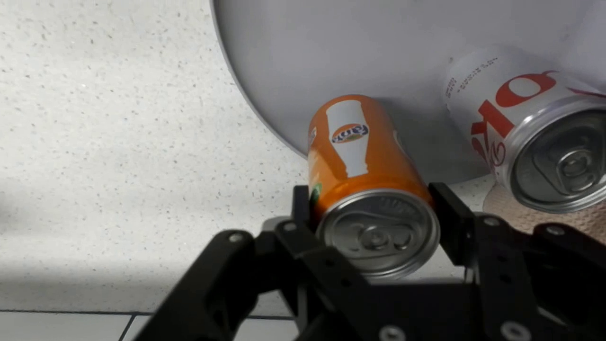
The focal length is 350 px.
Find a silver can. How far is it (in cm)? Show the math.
Location: (529, 112)
Endpoints: (498, 182), (562, 72)
Span in the image = √((562 - 498)² + (182 - 72)²) = 127 px
Physical span ≈ 5.9 cm
Depth = focal length × physical span / span in the image = 350 × 5.9 / 127 = 16.3 cm
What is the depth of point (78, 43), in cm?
24.5
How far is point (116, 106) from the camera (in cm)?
26.8
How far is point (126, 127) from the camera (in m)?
0.277
